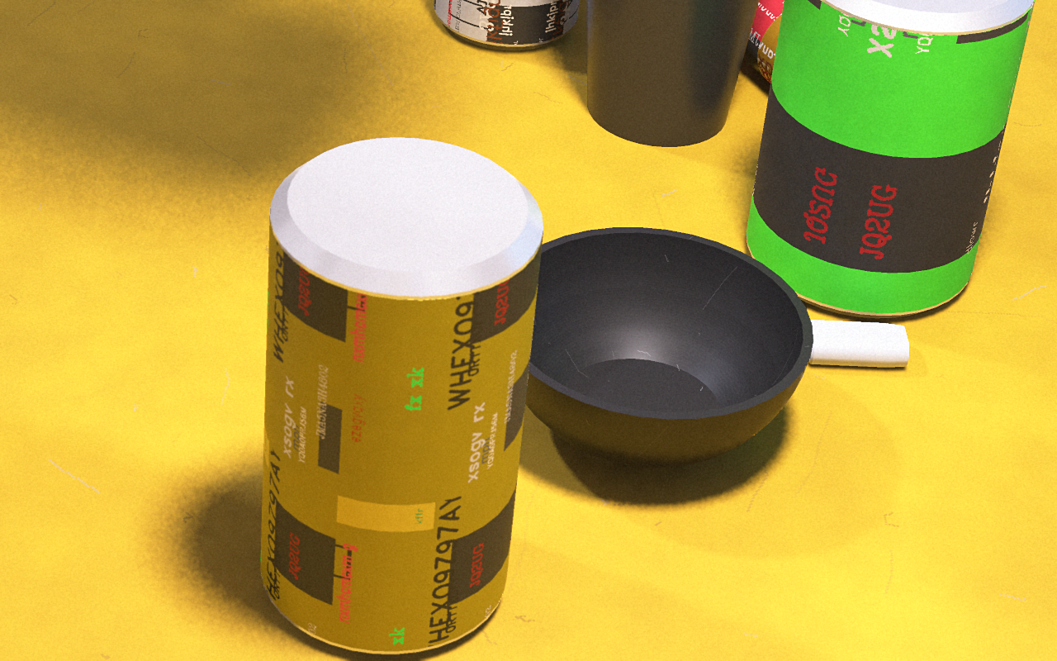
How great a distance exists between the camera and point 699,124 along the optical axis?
859 mm

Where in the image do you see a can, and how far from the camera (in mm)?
(395, 391), 593 mm

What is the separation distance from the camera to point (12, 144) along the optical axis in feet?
2.719

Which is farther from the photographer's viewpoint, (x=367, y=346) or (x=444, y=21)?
(x=444, y=21)

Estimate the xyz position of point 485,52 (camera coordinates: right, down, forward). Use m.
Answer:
(-0.015, -0.100, 0.903)

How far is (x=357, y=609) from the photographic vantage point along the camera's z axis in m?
0.636

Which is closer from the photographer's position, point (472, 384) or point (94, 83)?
point (472, 384)

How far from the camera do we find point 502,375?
23.86 inches

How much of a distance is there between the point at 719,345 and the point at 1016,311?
111 millimetres

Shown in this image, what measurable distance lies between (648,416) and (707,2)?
0.641 feet

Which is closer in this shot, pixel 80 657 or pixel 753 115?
pixel 80 657

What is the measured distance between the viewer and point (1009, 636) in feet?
2.217

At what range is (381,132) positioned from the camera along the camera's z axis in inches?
33.60

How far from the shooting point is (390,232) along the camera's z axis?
1.936ft

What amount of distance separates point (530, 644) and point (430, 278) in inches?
4.95

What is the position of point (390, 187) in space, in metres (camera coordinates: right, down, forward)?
(-0.033, -0.034, 0.605)

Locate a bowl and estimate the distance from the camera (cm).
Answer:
(661, 345), 75.6 cm

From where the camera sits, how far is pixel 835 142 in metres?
0.753

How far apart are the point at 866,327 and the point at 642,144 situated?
12.9 centimetres
